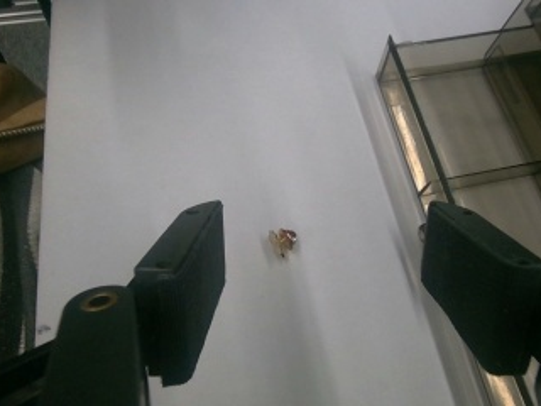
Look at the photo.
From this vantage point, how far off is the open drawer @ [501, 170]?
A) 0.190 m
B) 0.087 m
A
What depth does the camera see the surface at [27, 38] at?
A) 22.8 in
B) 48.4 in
B
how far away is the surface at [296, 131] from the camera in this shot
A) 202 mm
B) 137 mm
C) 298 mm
A
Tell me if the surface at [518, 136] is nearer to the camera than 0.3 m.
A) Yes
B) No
A
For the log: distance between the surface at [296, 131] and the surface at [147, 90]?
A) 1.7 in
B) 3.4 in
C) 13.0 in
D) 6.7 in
B
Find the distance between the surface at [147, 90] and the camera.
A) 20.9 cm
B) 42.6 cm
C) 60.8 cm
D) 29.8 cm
A
